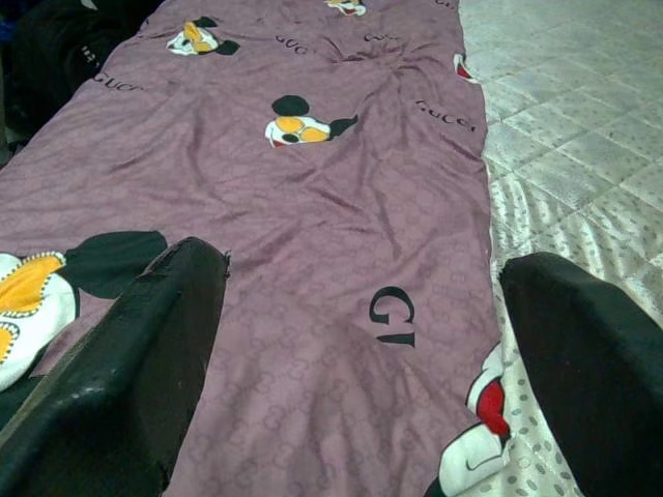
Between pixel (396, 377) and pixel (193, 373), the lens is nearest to pixel (193, 373).
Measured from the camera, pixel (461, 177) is 0.543 m away.
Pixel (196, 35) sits 0.785 m from the camera.
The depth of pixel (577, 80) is 0.775 m.
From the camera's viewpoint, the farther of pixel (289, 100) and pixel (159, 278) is pixel (289, 100).
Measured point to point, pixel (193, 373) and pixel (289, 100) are 0.627 m apart.
